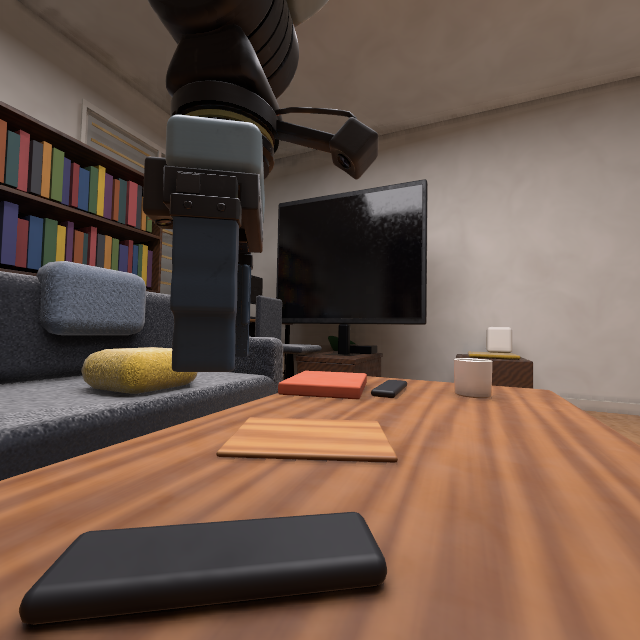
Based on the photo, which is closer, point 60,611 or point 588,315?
point 60,611

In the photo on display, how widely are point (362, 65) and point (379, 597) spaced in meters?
3.523

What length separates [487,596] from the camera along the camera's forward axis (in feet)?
0.625

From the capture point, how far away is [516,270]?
3.141 metres

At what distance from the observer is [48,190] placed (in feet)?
6.563

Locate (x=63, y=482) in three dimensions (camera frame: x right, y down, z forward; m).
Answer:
(-0.255, 0.161, 0.320)

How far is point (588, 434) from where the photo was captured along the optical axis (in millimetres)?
513

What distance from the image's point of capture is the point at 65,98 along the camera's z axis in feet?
8.409

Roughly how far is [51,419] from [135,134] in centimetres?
310.2

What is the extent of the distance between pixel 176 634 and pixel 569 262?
3746 mm

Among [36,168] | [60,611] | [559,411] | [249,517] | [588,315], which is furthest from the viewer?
[588,315]

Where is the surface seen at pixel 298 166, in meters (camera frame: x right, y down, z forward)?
(-0.279, -1.992, 4.176)

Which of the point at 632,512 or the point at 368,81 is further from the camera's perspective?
the point at 368,81

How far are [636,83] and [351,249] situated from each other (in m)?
2.889

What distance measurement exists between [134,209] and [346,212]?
69.25 inches

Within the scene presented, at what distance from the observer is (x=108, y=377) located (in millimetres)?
1222

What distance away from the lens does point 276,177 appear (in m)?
4.305

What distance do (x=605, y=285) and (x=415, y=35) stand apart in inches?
103.93

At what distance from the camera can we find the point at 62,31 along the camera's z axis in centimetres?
251.8

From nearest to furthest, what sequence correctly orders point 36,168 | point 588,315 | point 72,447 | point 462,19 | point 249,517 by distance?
point 249,517, point 72,447, point 36,168, point 462,19, point 588,315

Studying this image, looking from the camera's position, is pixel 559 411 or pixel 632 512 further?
pixel 559 411

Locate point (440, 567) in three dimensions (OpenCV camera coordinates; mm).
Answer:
(80, 164, 213)

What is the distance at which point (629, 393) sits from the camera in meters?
2.764
